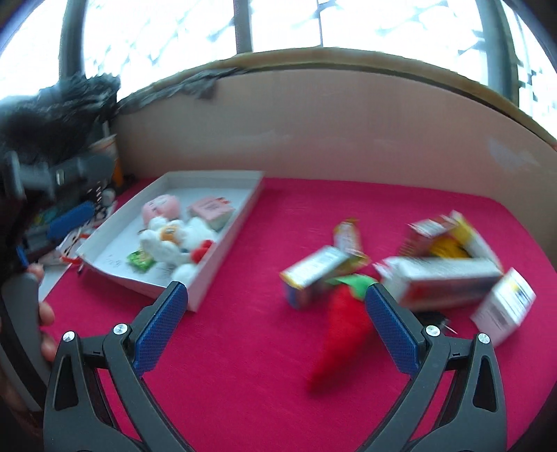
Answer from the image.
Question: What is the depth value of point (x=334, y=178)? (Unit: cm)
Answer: Around 46.5 centimeters.

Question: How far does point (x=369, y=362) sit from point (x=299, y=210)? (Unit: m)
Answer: Around 0.268 meters.

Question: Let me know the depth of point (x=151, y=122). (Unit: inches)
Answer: Around 18.4 inches.

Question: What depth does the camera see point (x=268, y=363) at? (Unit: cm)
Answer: Around 16.5 centimeters.

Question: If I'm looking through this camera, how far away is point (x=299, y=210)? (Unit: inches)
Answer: Around 14.5 inches.

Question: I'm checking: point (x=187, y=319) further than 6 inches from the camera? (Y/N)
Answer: Y.

